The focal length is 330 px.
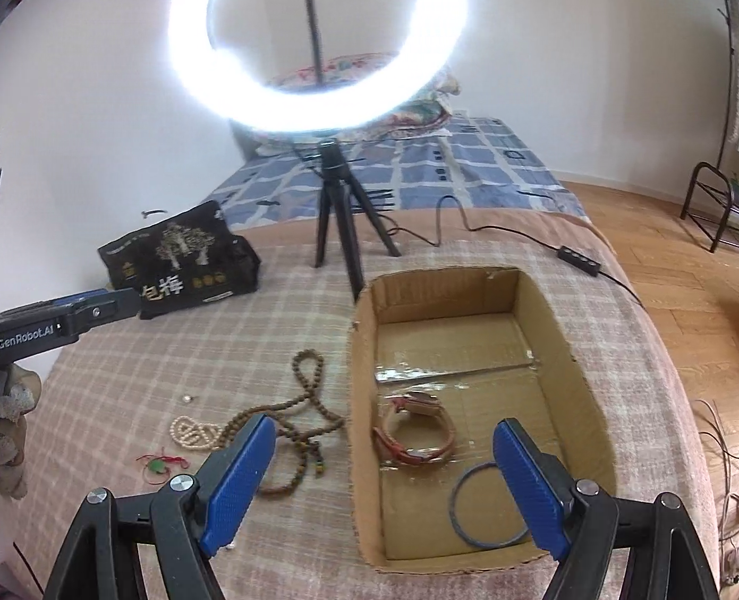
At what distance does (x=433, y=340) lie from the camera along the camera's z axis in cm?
32.4

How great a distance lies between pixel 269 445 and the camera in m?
0.100

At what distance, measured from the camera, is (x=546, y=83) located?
3.675 ft

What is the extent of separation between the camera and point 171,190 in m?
0.754

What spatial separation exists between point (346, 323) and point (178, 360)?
225 millimetres

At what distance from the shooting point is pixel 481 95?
1.249m

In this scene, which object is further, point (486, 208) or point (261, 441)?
point (486, 208)

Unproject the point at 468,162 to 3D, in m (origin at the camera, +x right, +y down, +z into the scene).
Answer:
(0.255, -0.368, 0.782)

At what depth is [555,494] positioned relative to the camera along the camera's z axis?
0.201 ft

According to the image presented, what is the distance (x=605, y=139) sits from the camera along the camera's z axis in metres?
1.203

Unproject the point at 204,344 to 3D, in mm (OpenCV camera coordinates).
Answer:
(-212, 53, 378)

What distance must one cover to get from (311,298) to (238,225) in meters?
0.347

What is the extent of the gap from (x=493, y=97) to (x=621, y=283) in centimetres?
131.1

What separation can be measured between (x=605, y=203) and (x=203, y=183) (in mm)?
1677

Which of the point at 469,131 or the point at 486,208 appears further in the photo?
the point at 469,131

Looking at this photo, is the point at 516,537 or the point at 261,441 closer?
the point at 261,441

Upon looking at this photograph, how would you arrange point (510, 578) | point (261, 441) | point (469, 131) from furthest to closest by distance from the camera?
point (469, 131) → point (510, 578) → point (261, 441)

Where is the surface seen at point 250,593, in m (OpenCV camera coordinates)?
(-0.097, 0.224, 0.163)

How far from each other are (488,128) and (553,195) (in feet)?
2.207

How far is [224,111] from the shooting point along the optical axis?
257 mm

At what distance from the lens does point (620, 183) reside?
1.324m

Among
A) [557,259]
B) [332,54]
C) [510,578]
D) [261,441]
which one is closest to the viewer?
[261,441]

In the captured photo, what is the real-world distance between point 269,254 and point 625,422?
1.742 ft
